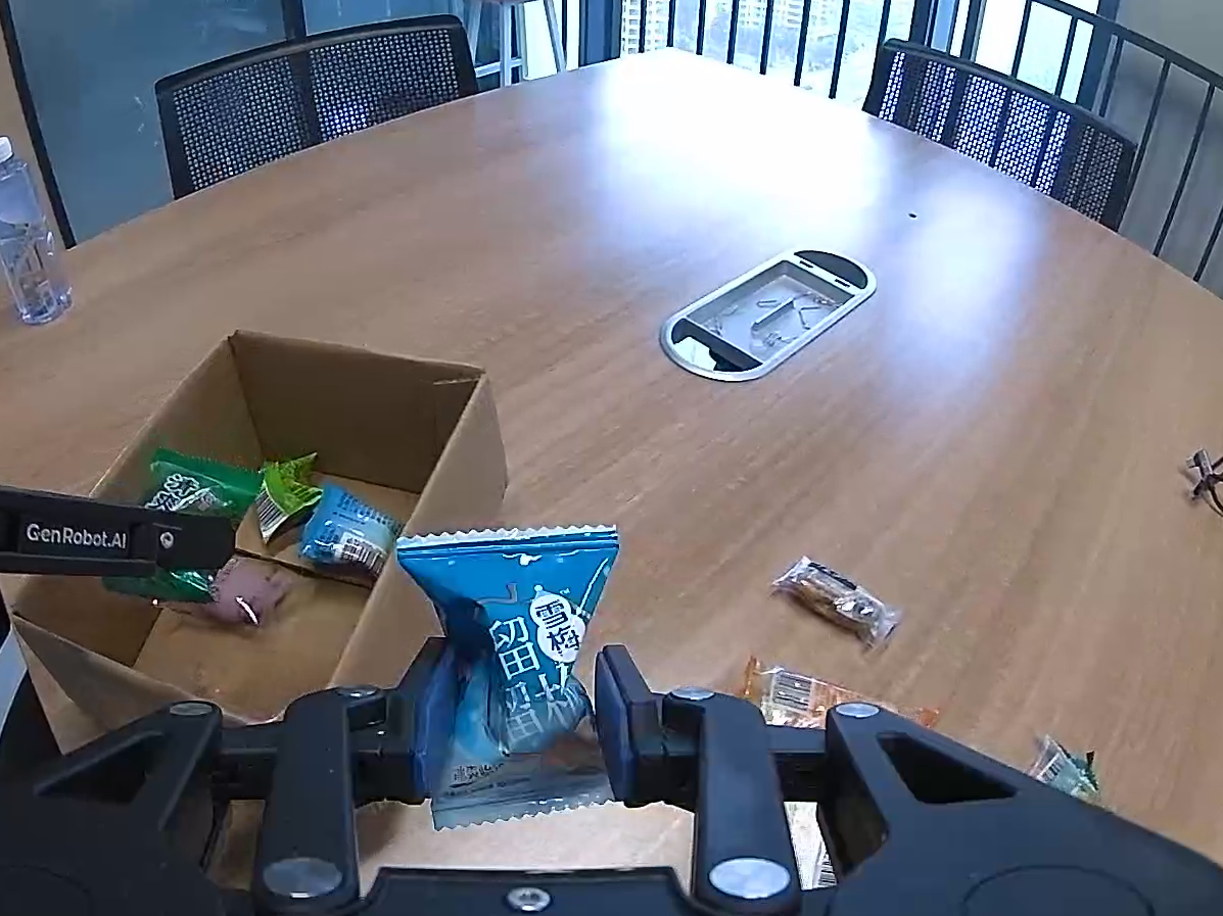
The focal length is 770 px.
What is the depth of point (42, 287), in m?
0.590
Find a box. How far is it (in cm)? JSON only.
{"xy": [406, 434], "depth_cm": 41.5}
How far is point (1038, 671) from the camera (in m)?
0.356
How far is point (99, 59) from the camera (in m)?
1.577
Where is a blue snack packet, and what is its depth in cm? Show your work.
Location: (514, 595)
Opposite edges: (505, 529), (544, 810)
Size in pixels = √((544 − 505)² + (810 − 529)²) = 284 px
Physical size ≈ 5.3 cm
Depth = focal length × physical size ÷ size in pixels = 770 × 5.3 ÷ 284 = 14.4 cm
